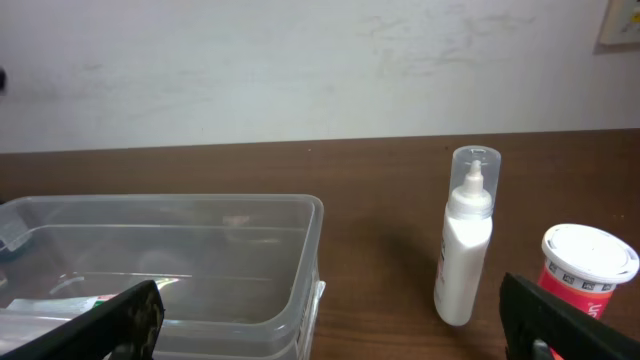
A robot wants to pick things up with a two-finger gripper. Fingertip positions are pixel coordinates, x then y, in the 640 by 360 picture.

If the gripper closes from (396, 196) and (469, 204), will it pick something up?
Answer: No

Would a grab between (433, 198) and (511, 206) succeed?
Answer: Yes

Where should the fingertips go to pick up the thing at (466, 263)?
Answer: [[431, 194], [512, 206]]

